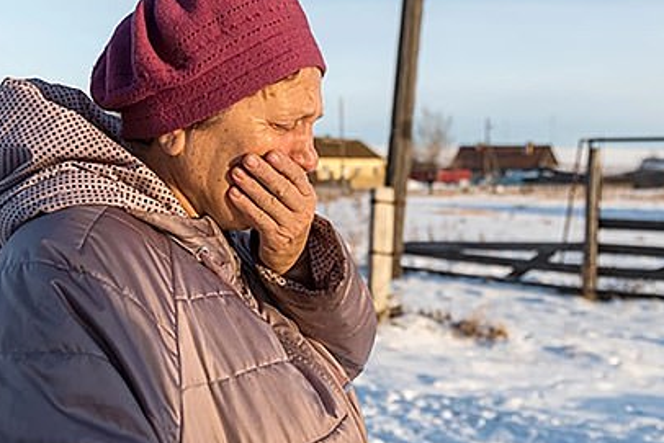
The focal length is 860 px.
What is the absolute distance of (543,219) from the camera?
22.5 m

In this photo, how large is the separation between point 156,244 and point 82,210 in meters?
0.13

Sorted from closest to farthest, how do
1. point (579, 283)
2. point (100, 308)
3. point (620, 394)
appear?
point (100, 308), point (620, 394), point (579, 283)

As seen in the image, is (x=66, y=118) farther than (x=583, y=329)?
No

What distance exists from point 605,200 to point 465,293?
2171 centimetres

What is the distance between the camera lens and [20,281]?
120 cm

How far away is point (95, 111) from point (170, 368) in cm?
51

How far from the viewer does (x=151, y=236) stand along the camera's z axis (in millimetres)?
1374

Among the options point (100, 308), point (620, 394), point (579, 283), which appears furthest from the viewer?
point (579, 283)

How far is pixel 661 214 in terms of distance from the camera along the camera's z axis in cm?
2031

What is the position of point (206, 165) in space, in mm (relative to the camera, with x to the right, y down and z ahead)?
(-216, -96, 1482)

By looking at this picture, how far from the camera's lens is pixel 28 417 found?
111 centimetres

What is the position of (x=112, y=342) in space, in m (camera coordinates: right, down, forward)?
(-0.30, 0.17, 1.18)

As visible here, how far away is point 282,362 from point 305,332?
13.1 inches

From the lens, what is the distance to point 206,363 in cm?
128

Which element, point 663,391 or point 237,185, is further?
point 663,391

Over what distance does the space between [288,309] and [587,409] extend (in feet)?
13.6

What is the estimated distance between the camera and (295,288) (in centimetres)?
172

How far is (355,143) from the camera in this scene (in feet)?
65.5

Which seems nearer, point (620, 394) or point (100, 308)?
point (100, 308)

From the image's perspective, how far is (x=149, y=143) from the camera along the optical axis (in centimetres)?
151

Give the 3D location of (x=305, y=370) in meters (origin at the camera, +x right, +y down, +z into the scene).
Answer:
(-0.05, 0.26, 1.50)

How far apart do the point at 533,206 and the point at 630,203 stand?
2.99 m
